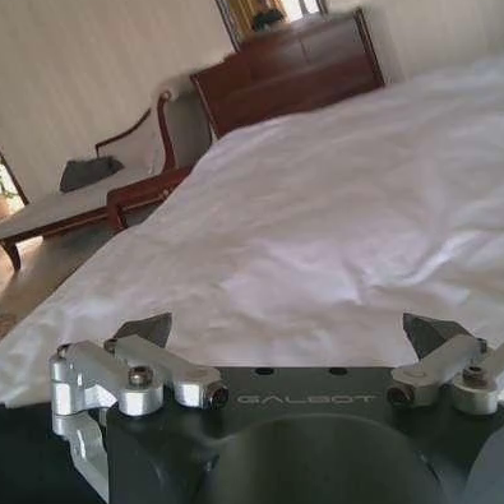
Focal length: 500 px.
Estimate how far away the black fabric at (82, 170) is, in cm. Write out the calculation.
Physical size ≈ 44.4 cm
Opposite edges: (61, 178), (116, 160)
Size in the image = √((116 − 61)² + (178 − 160)²) = 58 px
Distance from the camera = focal length × physical size ÷ size in the image = 500 × 44.4 ÷ 58 = 382.8 cm
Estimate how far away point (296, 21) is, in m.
3.40
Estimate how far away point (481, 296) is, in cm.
47.6
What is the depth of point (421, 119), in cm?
106.2
